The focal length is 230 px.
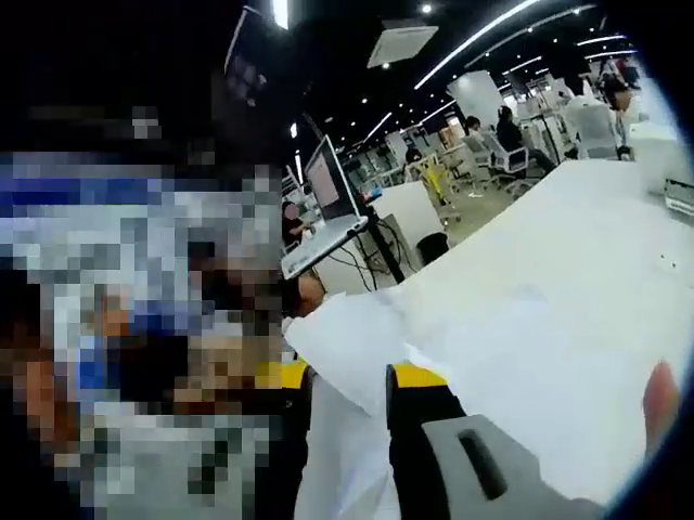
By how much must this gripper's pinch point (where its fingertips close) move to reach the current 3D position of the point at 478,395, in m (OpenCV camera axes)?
(0.136, 0.095, 0.066)

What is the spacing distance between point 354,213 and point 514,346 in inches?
21.51

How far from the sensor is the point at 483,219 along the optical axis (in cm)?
232.6

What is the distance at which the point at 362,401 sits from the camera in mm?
272

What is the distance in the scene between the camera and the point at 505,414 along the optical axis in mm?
152

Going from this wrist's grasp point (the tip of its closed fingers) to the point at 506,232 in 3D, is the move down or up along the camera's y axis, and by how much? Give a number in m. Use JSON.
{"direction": "up", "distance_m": 0.128}

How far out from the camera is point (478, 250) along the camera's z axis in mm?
456

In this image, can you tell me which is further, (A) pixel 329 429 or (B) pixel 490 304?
(B) pixel 490 304

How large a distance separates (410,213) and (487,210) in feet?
4.335

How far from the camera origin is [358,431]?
0.231 metres

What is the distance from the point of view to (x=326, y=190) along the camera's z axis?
74.8cm

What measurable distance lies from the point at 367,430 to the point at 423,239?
76.93 inches

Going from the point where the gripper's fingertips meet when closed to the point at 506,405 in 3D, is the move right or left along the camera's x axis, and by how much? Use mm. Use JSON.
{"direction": "right", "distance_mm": 156}

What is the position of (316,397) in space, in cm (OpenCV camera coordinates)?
(-5.2, 22.0, 32.5)

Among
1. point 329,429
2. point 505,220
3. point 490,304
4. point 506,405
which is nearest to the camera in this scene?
point 506,405

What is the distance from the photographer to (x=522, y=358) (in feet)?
0.644

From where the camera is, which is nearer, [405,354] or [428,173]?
[405,354]

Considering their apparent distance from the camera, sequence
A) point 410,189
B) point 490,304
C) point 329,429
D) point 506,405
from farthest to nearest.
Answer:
1. point 410,189
2. point 490,304
3. point 329,429
4. point 506,405

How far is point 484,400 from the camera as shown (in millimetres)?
184

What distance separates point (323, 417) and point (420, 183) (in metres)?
1.979

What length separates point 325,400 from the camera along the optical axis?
30.9cm

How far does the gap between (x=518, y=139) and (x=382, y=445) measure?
3367 mm

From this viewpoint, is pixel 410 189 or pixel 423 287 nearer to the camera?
pixel 423 287

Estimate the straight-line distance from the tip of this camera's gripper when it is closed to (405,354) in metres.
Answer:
0.226

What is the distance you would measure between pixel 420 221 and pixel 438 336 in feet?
5.922

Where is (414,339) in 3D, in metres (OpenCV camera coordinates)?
(0.107, 0.123, 0.342)

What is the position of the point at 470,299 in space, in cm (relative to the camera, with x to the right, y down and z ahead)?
(20.8, 6.2, 34.5)
